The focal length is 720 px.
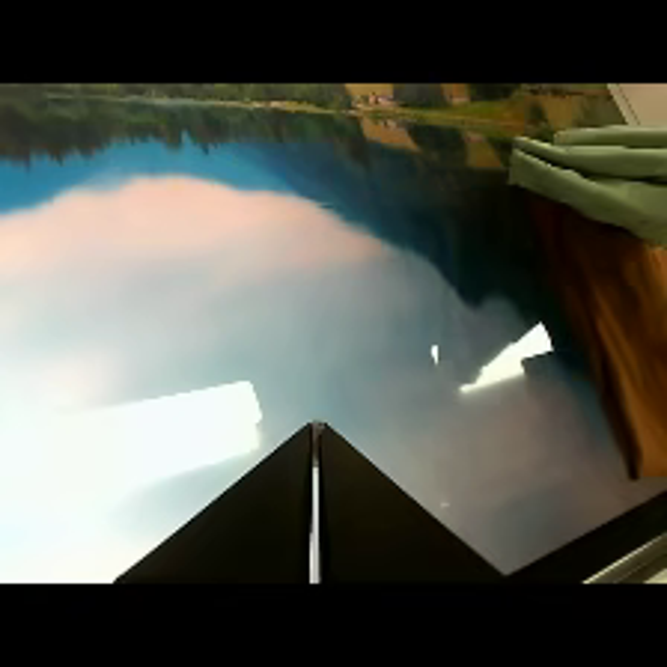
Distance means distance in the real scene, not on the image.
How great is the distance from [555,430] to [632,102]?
0.587 meters

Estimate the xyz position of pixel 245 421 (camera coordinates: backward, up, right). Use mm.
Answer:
(-549, -59, -50)

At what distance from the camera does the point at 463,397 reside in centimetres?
66.5

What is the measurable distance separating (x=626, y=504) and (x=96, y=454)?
20.60 inches

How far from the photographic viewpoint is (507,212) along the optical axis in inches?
31.50

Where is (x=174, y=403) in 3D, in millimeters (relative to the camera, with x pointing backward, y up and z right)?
(-526, -43, -101)

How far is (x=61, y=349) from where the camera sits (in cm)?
50.2

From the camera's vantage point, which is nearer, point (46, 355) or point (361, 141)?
point (46, 355)

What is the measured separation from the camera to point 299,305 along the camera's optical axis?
24.24 inches

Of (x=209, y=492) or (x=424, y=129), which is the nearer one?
(x=209, y=492)

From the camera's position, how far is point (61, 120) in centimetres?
57.3

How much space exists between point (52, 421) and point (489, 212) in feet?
1.705

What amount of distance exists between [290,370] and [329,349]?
4.6 centimetres

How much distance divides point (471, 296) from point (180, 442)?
1.147 feet

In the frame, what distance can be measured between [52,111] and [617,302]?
59.6 centimetres

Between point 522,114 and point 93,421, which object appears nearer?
point 93,421

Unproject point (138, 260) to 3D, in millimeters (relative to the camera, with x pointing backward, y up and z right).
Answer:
(-558, 66, -135)

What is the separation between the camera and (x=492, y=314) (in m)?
0.727

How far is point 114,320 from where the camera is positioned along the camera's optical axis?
529 millimetres

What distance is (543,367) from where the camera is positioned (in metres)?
0.733

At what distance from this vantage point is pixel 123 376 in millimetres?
516
